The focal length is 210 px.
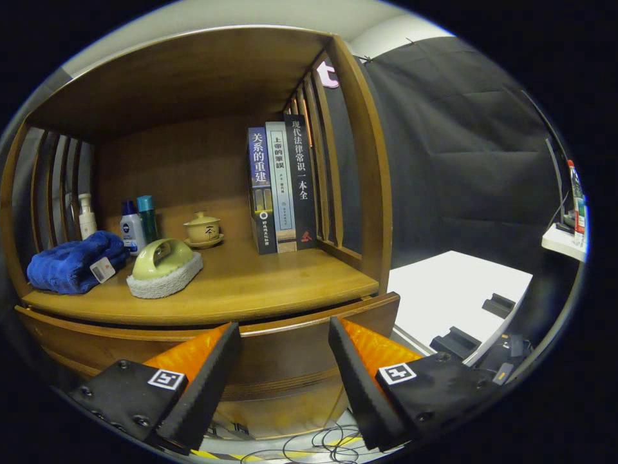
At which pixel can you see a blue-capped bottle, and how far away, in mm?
(131, 227), 344 mm

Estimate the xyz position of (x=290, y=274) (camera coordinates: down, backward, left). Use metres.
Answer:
(0.060, -0.253, 0.022)

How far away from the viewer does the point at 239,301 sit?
7.32 inches

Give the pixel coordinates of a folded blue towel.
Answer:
(73, 263)

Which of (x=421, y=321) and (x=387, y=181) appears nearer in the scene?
(x=387, y=181)

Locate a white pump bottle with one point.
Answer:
(87, 216)

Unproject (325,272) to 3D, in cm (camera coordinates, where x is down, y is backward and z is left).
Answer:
(5.6, -25.6, -2.1)

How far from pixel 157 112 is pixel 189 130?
11.8 cm

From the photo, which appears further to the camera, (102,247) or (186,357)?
(102,247)

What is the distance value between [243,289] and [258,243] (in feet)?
0.473

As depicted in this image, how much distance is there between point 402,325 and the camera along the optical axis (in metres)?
0.306

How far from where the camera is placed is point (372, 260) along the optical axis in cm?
21.6

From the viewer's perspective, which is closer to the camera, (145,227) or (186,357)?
(186,357)

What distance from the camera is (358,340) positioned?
10.6 cm

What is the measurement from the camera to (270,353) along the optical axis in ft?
0.421

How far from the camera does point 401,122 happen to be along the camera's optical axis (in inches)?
39.36

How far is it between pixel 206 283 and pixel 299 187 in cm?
22.5

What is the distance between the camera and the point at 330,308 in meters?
0.192

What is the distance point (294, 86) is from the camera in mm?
349

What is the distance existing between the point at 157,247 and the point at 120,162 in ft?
1.429

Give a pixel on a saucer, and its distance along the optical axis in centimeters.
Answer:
(207,243), 41.2 centimeters
